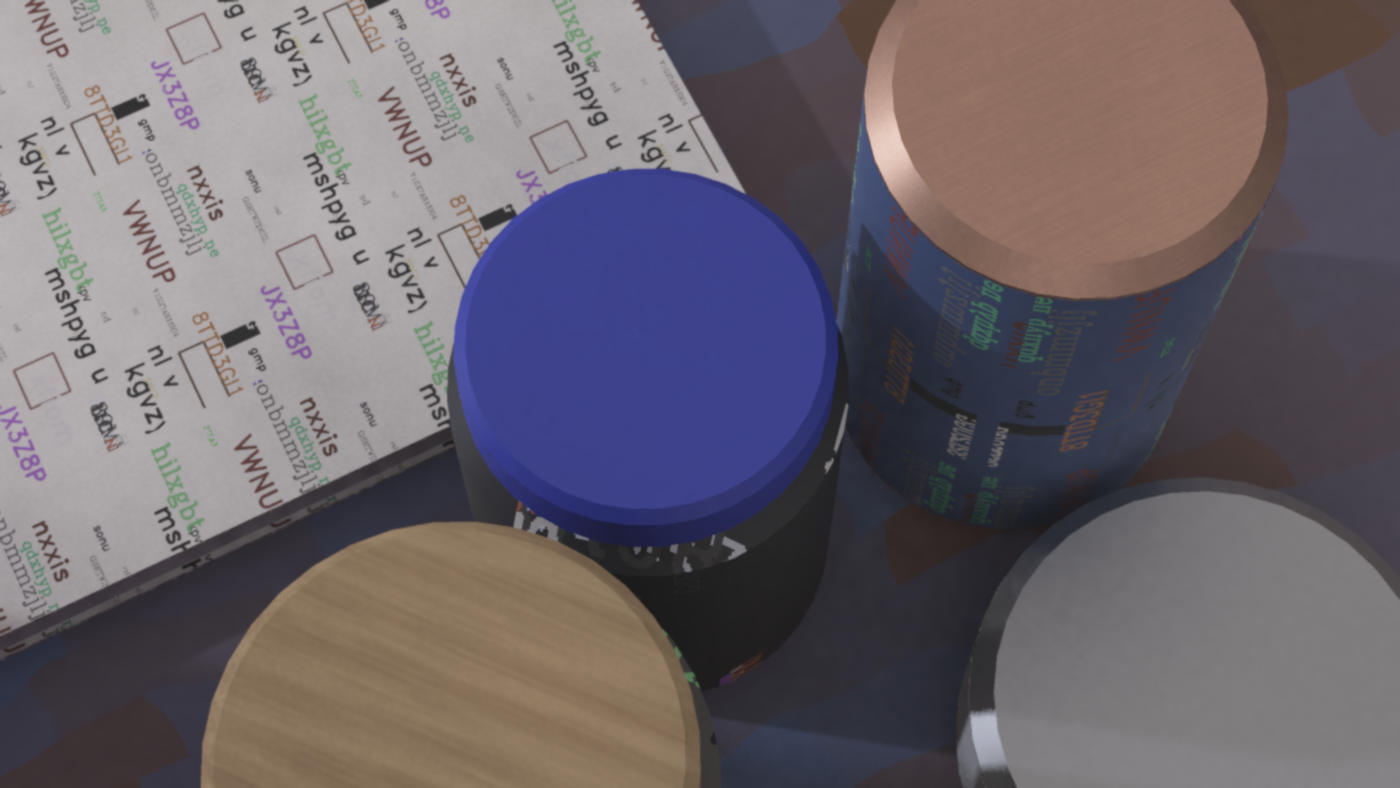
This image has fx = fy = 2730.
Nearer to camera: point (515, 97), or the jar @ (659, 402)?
the jar @ (659, 402)
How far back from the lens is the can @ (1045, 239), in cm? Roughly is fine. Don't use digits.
forty-one centimetres
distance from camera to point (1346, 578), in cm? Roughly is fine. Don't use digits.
forty-eight centimetres
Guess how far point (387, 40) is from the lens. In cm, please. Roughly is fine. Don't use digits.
fifty-five centimetres
